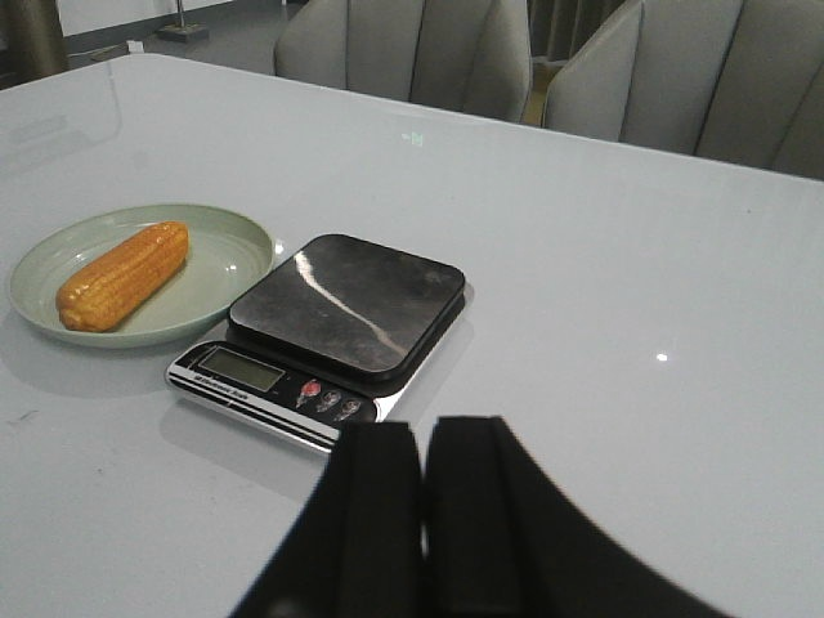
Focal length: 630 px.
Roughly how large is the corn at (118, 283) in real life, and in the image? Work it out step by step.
Real span ≈ 12.1 cm
Edge pixels: (62, 321), (187, 238)
Span in pixels = √((187 − 62)² + (321 − 238)²) = 150 px
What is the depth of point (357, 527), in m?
0.081
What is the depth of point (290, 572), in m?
0.074
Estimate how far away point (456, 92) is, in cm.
120.3
